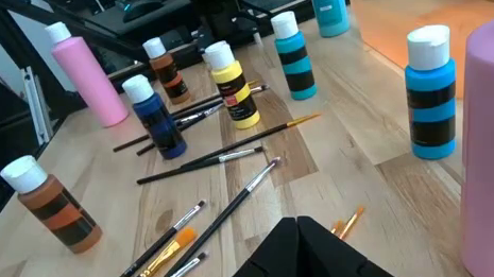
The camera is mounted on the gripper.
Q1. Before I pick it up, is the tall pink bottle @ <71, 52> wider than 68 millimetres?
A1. No

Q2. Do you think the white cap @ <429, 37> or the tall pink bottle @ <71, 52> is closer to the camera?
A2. The white cap

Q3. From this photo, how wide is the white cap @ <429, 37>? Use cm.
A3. 2.5 centimetres

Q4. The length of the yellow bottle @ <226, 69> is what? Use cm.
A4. 9.9 centimetres

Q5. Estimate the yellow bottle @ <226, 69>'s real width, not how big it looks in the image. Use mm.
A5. 32 millimetres

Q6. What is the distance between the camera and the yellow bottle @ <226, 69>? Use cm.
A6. 36.6 centimetres

